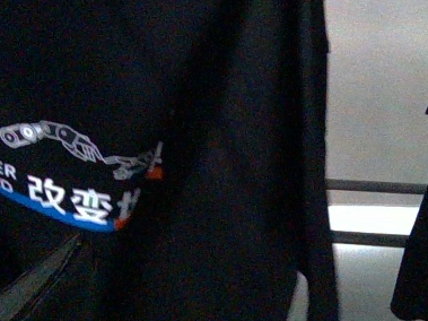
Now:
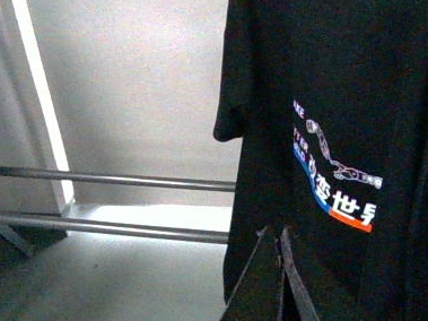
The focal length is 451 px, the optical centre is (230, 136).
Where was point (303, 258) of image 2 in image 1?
on the gripper
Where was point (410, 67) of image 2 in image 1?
moved
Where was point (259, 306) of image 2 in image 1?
on the gripper
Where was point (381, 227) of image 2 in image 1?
moved
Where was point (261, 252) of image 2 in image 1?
on the gripper
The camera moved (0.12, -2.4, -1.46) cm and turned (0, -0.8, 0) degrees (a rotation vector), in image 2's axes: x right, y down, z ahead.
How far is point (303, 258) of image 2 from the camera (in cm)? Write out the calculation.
Match in image 1: it moves with the camera, so can't triangulate
Depth ≈ 8.4 cm
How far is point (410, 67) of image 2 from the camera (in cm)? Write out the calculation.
Match in image 1: it moved, so can't triangulate
Depth ≈ 35.3 cm
